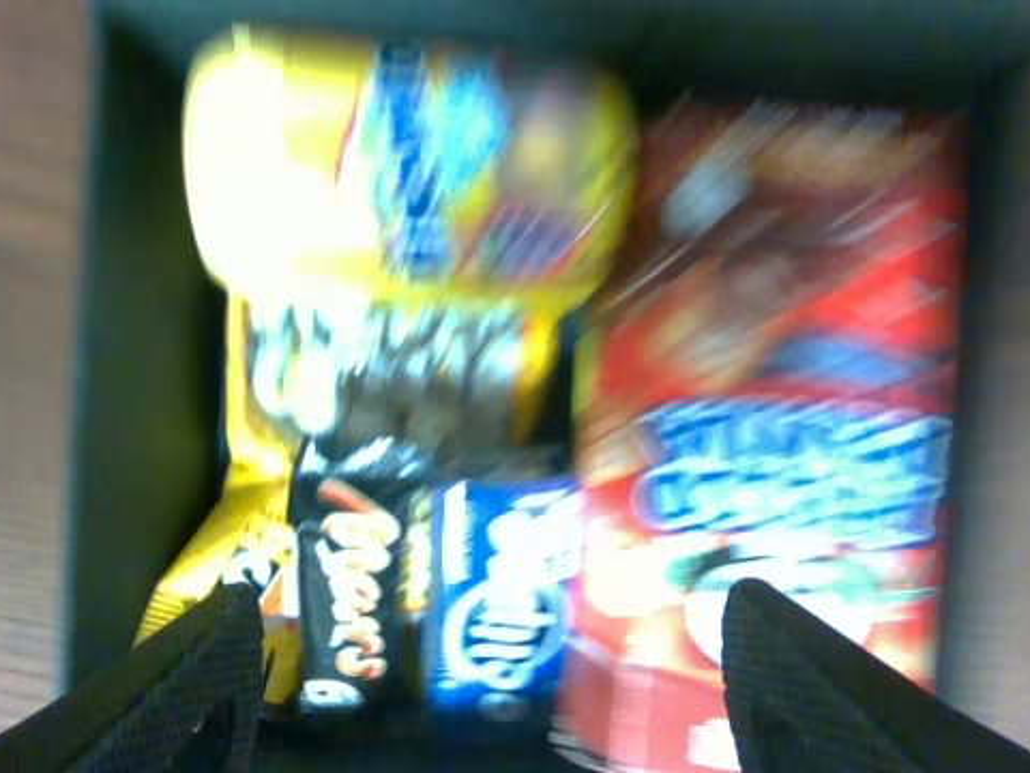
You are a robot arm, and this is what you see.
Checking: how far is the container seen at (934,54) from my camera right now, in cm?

14.0 cm

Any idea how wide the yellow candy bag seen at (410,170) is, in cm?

5.5 cm

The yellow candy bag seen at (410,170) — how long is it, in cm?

9.4 cm

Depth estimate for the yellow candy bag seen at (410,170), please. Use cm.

14.2 cm

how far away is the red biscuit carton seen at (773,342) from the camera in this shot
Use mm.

143 mm

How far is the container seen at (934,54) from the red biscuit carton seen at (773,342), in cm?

6.6 cm

